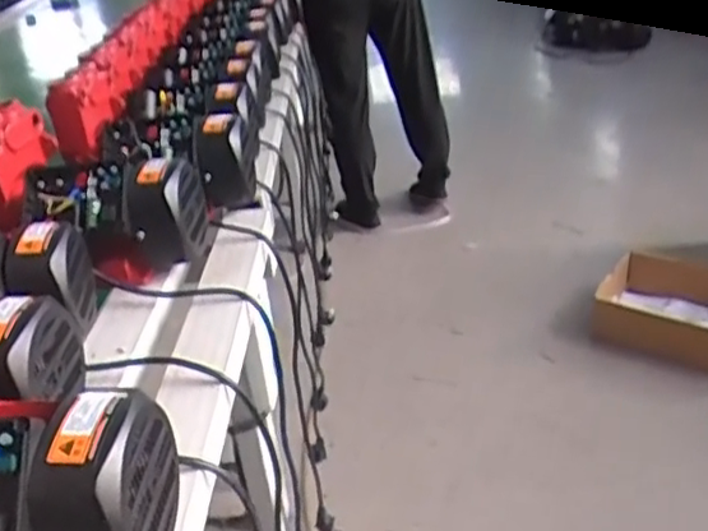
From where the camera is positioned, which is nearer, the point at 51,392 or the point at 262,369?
the point at 51,392

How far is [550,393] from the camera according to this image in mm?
1606

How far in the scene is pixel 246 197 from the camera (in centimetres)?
100.2

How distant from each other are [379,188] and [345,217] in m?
0.31

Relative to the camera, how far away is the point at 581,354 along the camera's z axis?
5.473ft

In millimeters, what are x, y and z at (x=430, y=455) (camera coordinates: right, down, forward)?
(158, 393, 1575)

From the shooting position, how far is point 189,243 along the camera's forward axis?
2.797ft

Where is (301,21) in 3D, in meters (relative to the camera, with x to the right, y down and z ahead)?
(-0.146, -0.678, 2.088)

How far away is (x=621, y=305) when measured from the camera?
1762 mm

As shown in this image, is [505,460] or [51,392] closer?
[51,392]

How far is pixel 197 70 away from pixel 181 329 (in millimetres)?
553

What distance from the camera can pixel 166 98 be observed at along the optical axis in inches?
43.87

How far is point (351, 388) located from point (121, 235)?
103.4 centimetres

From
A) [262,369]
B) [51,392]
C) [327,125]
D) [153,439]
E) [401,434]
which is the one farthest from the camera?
[327,125]

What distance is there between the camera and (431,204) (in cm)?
243.3

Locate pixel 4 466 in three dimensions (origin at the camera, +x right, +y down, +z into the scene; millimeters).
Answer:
(-213, 122, 448)

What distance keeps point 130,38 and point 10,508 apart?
0.94 m

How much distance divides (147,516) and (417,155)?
2284 mm

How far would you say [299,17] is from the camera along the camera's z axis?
209.2 cm

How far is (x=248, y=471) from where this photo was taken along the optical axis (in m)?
1.19

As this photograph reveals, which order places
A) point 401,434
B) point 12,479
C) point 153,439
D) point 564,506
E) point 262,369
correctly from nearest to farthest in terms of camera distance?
point 12,479, point 153,439, point 262,369, point 564,506, point 401,434

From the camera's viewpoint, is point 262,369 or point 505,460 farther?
point 505,460

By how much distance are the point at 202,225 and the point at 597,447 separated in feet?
3.27
